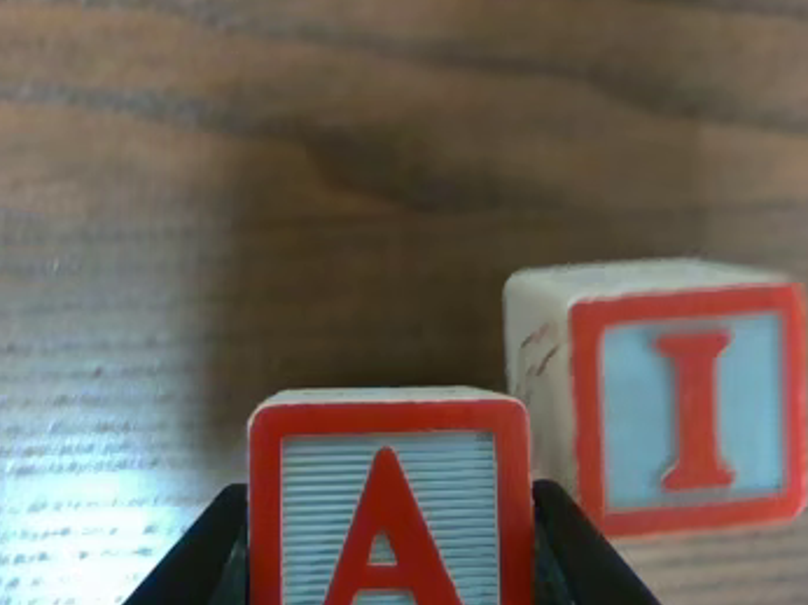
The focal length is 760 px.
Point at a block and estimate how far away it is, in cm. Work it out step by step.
Location: (393, 524)
Edges: (251, 531), (533, 531)
Apparent size = 533 − 251 = 282 px
True size ≈ 2.9 cm
Distance = focal length × true size / apparent size = 760 × 2.9 / 282 = 7.8 cm
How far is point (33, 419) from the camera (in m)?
0.113
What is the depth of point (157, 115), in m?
0.112
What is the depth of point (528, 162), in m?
0.117
